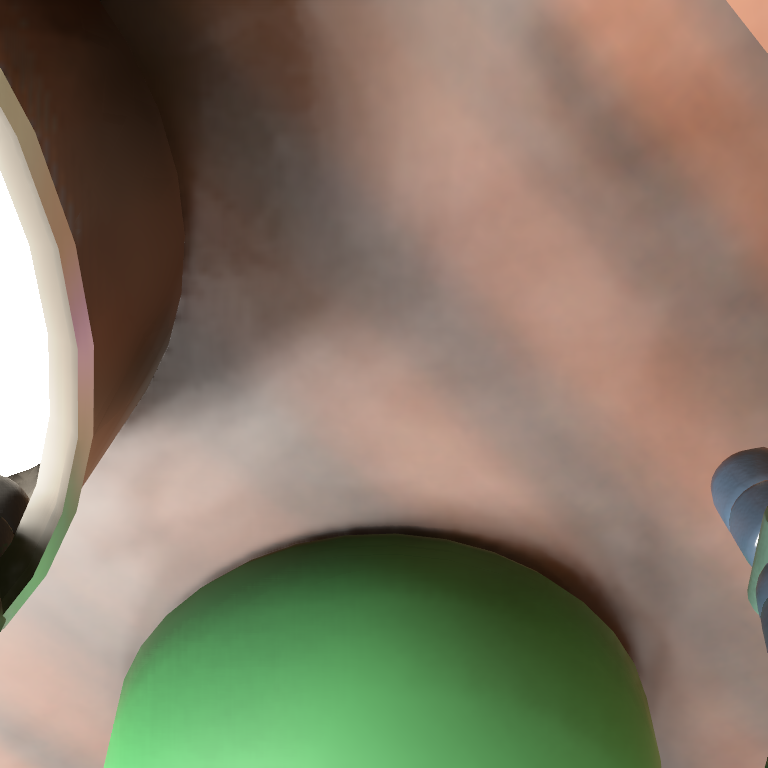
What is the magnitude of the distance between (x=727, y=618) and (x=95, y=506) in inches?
4.95

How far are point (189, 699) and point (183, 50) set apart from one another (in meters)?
0.10

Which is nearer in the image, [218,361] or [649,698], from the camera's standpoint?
[218,361]

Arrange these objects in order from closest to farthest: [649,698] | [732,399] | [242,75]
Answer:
[242,75], [732,399], [649,698]

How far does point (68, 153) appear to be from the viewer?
0.07 meters

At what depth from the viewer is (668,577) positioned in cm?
14.1

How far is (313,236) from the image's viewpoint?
11.4 centimetres

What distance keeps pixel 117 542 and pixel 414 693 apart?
0.07 m

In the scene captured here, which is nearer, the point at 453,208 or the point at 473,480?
the point at 453,208

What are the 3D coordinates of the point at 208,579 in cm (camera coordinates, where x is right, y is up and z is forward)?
(-3.4, -3.8, 14.1)

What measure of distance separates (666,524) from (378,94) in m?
0.09

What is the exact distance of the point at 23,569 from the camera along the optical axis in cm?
7.8

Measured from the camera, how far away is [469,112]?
106mm

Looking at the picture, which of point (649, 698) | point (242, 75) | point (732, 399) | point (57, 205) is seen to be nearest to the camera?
point (57, 205)

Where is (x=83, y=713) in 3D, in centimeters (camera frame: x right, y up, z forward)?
(-6.5, -7.1, 15.6)

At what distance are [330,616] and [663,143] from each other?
0.09 m

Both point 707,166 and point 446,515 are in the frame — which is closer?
point 707,166

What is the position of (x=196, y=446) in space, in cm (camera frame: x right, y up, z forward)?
(-3.4, -1.1, 12.9)

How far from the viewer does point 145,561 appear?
139 millimetres

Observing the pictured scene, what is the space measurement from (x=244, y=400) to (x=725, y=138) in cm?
8.7

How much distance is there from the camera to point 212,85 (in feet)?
0.34

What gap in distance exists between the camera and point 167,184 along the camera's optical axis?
0.328 feet

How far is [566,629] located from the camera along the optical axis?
128mm
